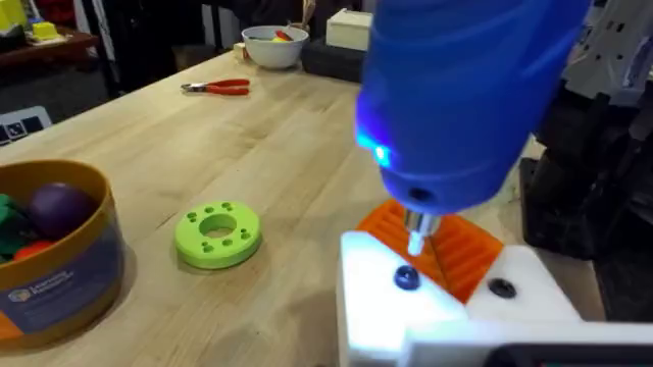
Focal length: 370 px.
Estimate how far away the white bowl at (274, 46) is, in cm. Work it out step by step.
True size ≈ 12.8 cm
Opposite edges: (245, 47), (302, 47)
Apparent size = 302 - 245 = 57 px
Distance from the camera = focal length * true size / apparent size = 370 * 12.8 / 57 = 83.1 cm
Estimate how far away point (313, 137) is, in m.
0.599
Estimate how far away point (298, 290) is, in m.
0.350
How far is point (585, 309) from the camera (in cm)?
35.1
